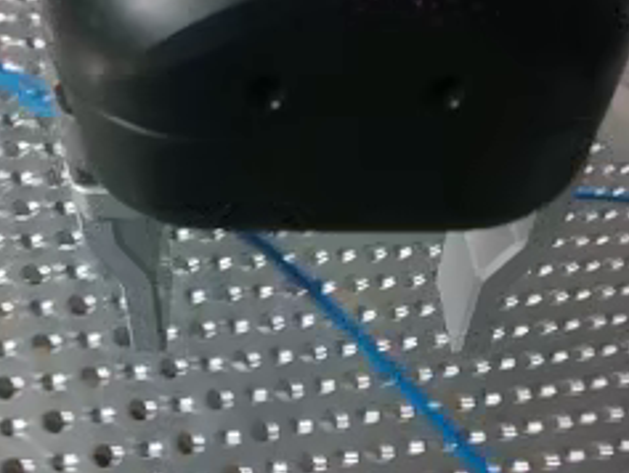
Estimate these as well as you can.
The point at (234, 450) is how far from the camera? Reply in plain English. Somewhere near 27.4 cm.
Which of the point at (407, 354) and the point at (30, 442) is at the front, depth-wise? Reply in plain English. Closer: the point at (30, 442)
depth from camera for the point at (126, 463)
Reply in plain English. Roughly 25.6 cm.
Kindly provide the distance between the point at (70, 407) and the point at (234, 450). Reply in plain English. That's roughly 5.8 cm.
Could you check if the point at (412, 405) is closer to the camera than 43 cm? Yes.
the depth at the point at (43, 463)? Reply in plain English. Close to 24.6 cm.
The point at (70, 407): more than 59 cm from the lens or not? No.
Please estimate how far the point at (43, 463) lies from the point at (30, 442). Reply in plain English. Close to 0.8 cm.
